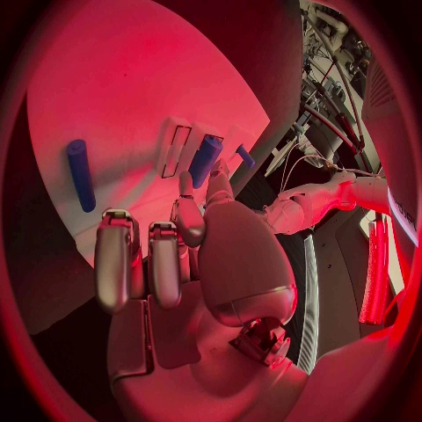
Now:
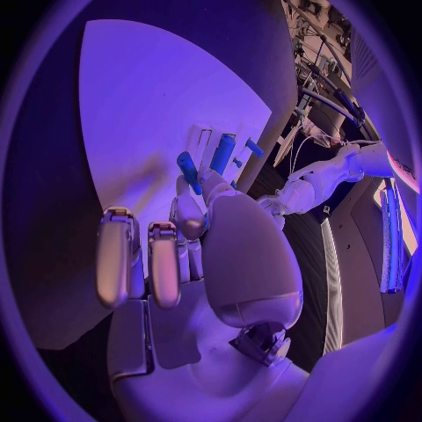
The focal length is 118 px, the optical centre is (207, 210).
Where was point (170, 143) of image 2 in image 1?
[136, 138]
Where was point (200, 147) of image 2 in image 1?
[175, 145]
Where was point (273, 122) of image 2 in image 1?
[270, 132]
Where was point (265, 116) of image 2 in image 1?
[263, 124]
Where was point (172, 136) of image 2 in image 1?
[139, 130]
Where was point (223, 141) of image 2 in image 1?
[207, 143]
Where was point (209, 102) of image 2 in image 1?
[193, 92]
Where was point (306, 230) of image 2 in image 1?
[289, 244]
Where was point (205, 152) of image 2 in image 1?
[182, 153]
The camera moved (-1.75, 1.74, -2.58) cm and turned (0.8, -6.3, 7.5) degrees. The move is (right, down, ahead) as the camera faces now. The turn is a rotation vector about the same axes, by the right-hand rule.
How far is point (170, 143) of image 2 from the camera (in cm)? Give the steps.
Same point in image 1: (136, 138)
Lens distortion: too large to triangulate
Estimated depth ≈ 11.9 cm
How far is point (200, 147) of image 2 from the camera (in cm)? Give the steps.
Same point in image 1: (175, 145)
Lens distortion: too large to triangulate
Estimated depth ≈ 14.4 cm
